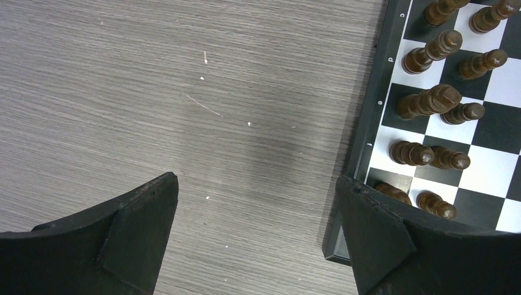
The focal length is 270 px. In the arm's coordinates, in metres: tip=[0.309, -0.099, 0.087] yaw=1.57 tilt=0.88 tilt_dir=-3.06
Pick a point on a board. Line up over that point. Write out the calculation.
Board: pixel (481, 188)
Going straight down, the gripper lands at: (265, 170)
Offset right in the picture ≈ 0.156 m
Offset up in the picture ≈ -0.011 m
Picture right, in the arm's axes = (cos(yaw), sin(yaw)) = (cos(1.57), sin(1.57)) = (0.001, 1.000)
Picture up, in the arm's axes = (-sin(yaw), cos(yaw)) = (-1.000, 0.001)
Move = offset right × picture right + offset up × picture up = 0.156 × (0.001, 1.000) + (-0.011) × (-1.000, 0.001) = (0.011, 0.156) m
Goal = tip + move = (0.309, -0.099) + (0.011, 0.156) = (0.320, 0.057) m
Distance to move = √(0.011² + 0.156²) = 0.156 m
Lined up before the move (within 0.02 m)? 0.156 ≥ 0.02, so no
